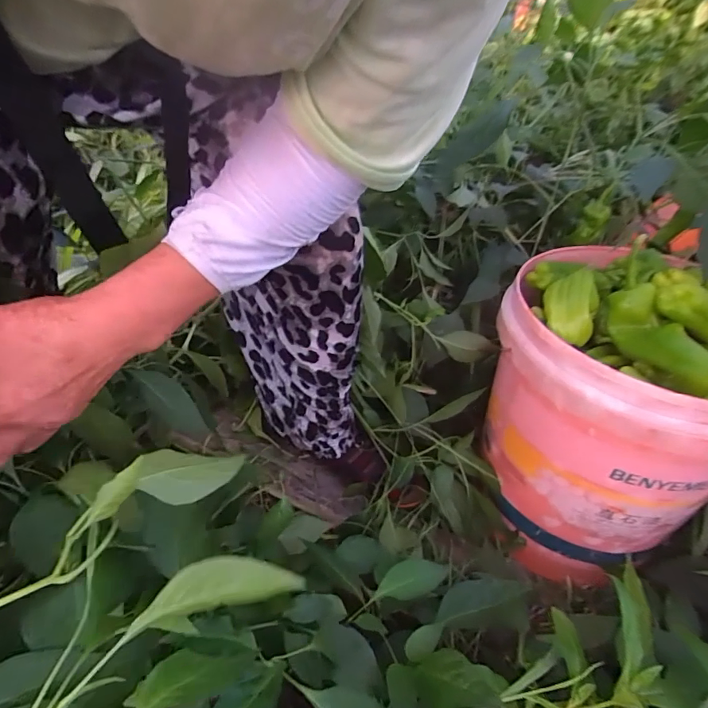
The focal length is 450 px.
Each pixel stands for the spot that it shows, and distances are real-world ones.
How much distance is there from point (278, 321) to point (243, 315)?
2.90 inches

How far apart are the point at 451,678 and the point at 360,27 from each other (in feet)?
1.41

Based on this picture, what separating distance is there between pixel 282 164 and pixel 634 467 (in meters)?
0.41

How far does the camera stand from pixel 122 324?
0.928ft

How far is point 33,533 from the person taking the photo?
31.2 cm

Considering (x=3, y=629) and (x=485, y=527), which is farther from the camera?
(x=485, y=527)

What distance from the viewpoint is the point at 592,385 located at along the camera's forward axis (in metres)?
0.41

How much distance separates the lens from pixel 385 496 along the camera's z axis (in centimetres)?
61.8

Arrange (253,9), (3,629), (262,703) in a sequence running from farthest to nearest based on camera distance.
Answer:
(262,703) > (3,629) > (253,9)

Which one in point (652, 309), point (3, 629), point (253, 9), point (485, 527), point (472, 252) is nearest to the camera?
point (253, 9)

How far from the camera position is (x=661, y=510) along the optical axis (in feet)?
1.53

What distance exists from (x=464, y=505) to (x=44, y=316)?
1.695 feet

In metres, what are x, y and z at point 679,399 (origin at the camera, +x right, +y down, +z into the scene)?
(0.268, 0.038, 0.367)

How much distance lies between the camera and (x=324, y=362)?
549 mm

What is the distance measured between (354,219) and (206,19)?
204mm

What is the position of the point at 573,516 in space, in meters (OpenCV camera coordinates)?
(0.254, 0.188, 0.515)

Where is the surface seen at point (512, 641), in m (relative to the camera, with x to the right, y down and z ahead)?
(0.182, 0.330, 0.512)

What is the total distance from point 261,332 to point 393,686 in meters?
0.39

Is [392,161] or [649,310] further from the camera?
[649,310]

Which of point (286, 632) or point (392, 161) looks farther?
point (286, 632)

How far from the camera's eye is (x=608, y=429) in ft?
1.35

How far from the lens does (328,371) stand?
564mm

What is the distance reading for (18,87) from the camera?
325 mm
